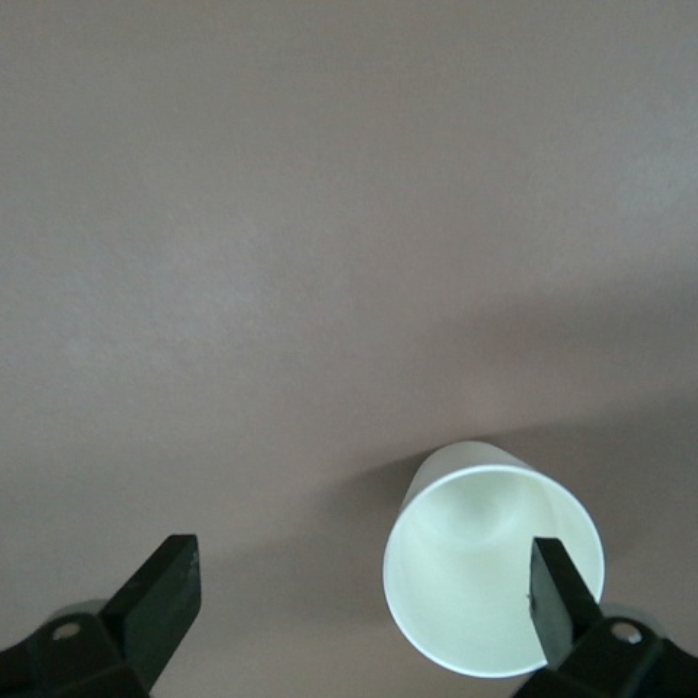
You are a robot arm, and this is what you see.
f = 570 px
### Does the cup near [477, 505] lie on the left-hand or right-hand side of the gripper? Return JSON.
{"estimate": "right"}

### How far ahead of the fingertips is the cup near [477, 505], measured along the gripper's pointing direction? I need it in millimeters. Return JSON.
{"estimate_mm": 111}

